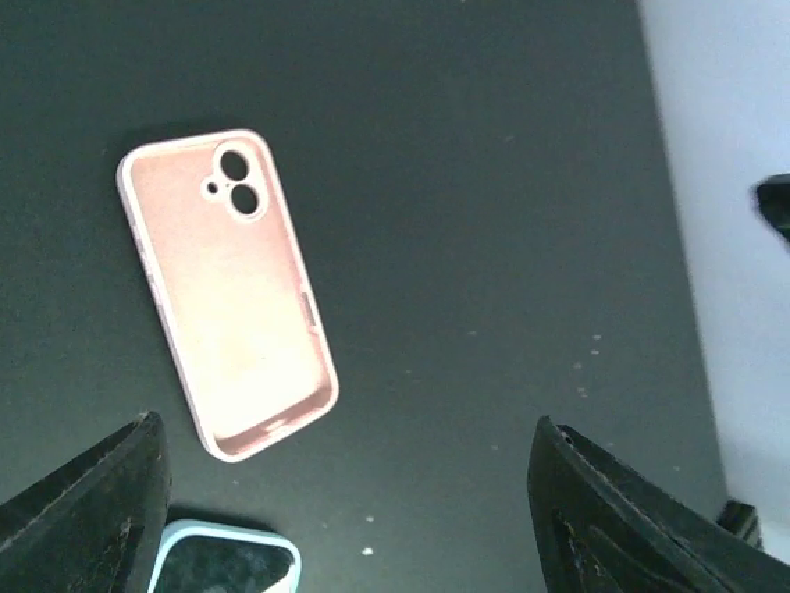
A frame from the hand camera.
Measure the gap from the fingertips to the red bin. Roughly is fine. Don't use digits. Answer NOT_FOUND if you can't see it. NOT_FOUND
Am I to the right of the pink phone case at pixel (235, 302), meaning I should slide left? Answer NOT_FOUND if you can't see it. Yes.
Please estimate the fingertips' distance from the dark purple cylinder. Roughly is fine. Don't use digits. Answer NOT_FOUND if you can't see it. NOT_FOUND
